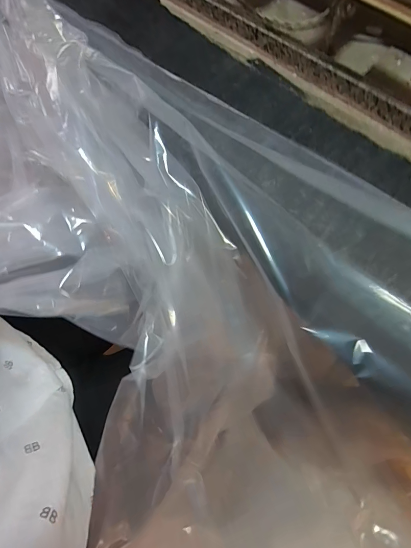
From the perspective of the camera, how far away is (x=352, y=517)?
1.830 ft

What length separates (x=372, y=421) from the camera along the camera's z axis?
66.4 centimetres

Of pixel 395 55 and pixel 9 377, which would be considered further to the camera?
pixel 395 55

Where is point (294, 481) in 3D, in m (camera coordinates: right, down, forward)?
(0.188, 0.441, 0.647)

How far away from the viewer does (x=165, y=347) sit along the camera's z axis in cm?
33.1

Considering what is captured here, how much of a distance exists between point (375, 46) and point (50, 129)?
1.439 ft

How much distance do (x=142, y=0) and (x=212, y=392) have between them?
1.773 ft

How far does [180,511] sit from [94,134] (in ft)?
2.436

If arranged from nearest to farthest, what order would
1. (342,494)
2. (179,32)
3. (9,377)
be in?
(9,377), (179,32), (342,494)

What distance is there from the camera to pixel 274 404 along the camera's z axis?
76.4 centimetres

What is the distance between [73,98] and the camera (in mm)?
330

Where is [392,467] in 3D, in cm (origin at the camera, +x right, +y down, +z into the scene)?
(36.1, 37.4, 59.0)

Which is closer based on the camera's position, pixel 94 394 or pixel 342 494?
pixel 94 394

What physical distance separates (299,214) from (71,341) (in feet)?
1.170

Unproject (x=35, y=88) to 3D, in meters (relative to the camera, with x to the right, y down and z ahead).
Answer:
(-0.176, -0.192, 0.324)

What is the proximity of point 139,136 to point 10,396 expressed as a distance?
0.289 meters

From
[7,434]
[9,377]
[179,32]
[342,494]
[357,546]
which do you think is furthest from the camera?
[342,494]

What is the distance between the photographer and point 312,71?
397 mm

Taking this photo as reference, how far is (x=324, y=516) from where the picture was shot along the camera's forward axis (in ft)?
1.892

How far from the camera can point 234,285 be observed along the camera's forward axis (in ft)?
1.113

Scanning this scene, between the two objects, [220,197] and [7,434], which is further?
[220,197]

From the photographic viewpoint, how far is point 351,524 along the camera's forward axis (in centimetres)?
55.0

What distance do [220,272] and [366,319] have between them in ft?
0.511
